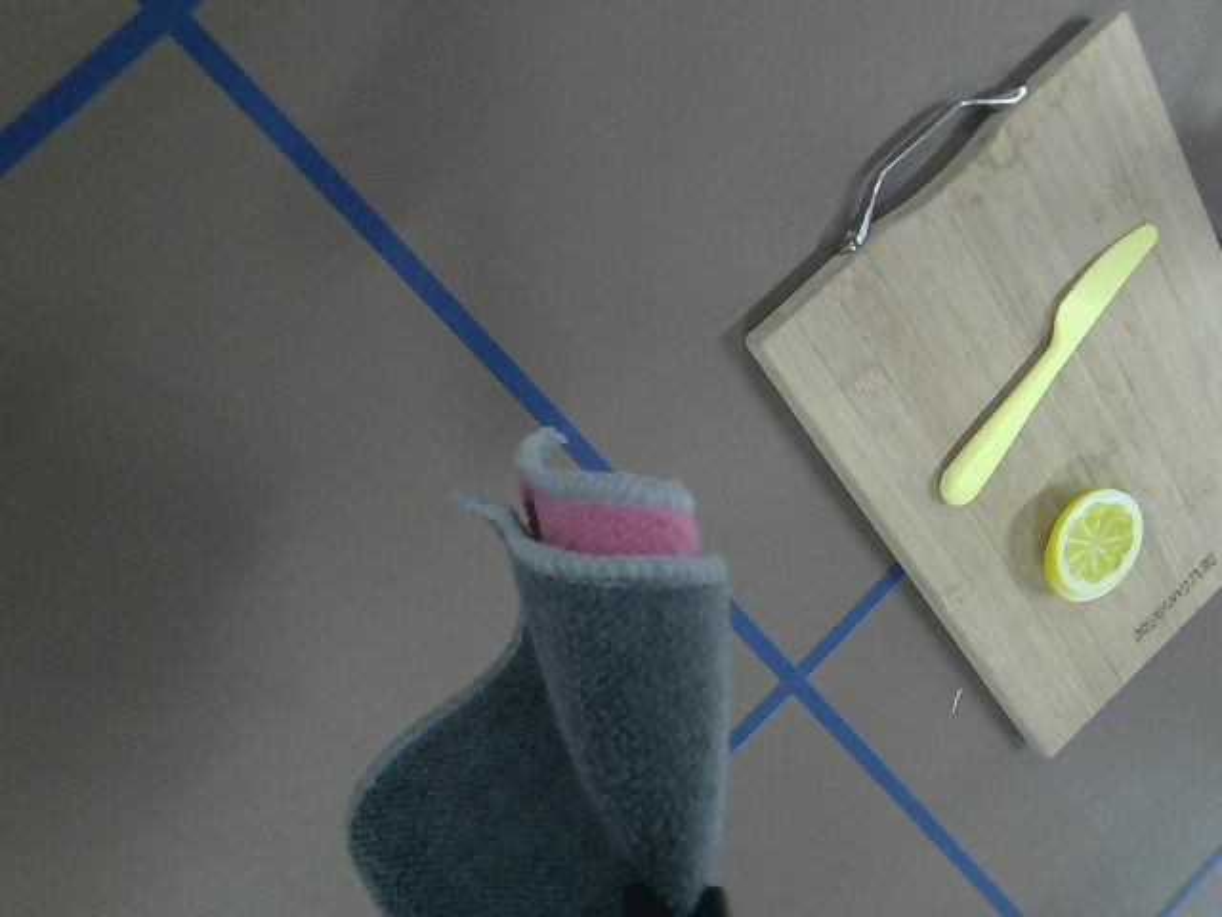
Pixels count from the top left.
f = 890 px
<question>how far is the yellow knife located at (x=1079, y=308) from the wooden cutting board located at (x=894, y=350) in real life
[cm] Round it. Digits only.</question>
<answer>10</answer>
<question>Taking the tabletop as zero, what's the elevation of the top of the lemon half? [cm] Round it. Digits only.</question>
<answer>4</answer>
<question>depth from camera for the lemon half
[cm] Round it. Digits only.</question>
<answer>46</answer>
